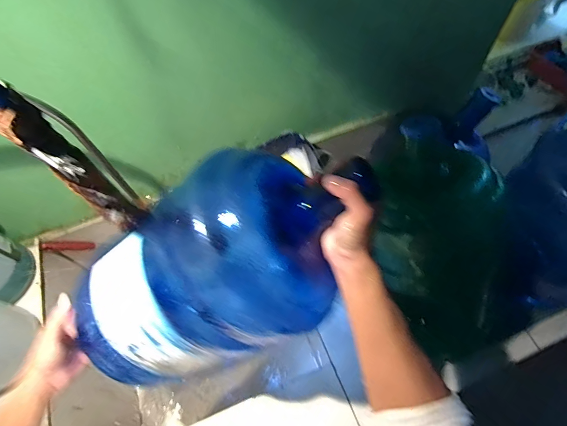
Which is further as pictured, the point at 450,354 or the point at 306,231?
the point at 450,354

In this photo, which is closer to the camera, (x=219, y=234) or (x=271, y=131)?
(x=219, y=234)

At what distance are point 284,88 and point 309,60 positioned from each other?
0.077 m

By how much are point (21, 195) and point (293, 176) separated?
662mm

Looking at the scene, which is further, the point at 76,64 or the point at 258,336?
the point at 76,64

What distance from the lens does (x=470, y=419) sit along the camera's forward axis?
337 millimetres

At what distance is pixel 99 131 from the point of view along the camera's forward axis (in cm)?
66.8

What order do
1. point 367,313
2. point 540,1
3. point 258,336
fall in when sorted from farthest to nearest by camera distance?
point 540,1
point 258,336
point 367,313

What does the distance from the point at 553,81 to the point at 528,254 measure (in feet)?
2.666

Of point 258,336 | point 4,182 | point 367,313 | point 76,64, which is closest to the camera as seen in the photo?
point 367,313

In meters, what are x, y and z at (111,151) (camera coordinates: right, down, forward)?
(-0.354, -0.126, 0.703)

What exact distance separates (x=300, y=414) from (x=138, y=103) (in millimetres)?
637

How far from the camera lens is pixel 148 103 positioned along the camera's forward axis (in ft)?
2.171

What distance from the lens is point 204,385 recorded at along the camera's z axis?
0.944 metres

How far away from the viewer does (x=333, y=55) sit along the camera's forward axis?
74.3 cm

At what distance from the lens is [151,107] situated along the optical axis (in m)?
0.671

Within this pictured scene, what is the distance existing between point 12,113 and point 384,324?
386 millimetres

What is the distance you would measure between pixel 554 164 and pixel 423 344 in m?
0.408

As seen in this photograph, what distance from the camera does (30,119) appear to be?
0.277 meters

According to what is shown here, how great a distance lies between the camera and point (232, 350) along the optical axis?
427mm

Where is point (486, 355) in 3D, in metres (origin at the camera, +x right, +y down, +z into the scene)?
(0.438, 0.307, 0.739)

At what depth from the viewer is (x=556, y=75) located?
3.597ft

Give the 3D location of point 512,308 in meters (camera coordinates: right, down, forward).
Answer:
(0.465, 0.193, 0.695)
